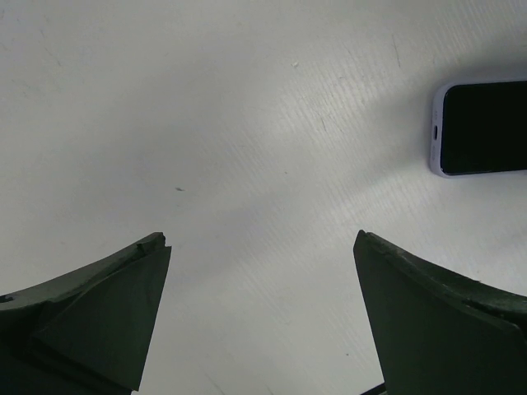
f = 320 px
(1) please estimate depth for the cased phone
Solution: approximately 25.2 centimeters
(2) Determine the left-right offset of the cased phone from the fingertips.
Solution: 16.9 centimeters to the right
